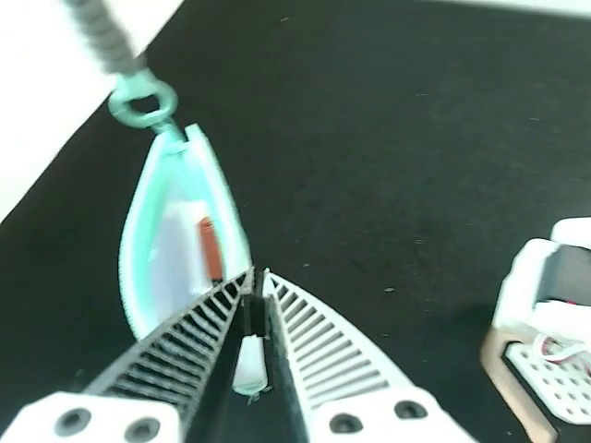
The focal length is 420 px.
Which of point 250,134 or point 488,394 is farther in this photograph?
point 250,134

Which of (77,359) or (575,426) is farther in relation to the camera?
(77,359)

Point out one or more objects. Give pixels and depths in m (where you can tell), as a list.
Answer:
- black cloth [415,138]: 0.410 m
- teal pouch [175,240]
- ring [142,102]

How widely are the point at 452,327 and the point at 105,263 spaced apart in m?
0.34

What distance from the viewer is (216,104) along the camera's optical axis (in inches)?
19.68

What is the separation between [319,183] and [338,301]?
0.401ft

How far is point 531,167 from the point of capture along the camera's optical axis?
1.222 ft

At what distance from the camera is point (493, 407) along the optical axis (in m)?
0.30

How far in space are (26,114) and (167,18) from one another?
24.9cm

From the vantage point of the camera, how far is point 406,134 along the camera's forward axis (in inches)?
16.35

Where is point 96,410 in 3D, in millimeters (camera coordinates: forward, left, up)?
(73, 35, -33)

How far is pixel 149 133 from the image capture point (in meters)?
0.51

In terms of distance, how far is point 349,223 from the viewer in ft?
1.28

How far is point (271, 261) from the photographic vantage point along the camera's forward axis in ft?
1.30

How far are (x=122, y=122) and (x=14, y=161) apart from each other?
0.13 meters

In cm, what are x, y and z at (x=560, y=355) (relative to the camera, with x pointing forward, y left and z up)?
(30.1, -19.1, -9.6)

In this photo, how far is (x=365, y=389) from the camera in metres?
0.09

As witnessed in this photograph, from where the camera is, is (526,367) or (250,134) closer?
(526,367)
